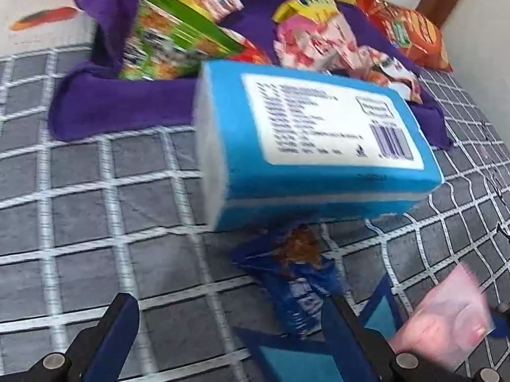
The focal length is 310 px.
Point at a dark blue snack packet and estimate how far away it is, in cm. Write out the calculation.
Position in the image: (284, 259)
Edge pixels: (267, 295), (320, 253)
Apparent size = √((320 - 267)² + (295 - 253)²) = 68 px
Actual size ≈ 3.9 cm
Depth = focal length × actual size / apparent size = 310 × 3.9 / 68 = 17.8 cm
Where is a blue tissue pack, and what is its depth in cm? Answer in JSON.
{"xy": [290, 145], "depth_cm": 14.9}
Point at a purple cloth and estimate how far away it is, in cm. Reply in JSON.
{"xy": [93, 102], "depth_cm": 17.5}
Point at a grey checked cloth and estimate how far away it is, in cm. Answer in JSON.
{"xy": [59, 228], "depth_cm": 16.0}
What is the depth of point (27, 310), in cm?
13.4
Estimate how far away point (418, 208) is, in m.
0.231
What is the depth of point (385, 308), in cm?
18.2
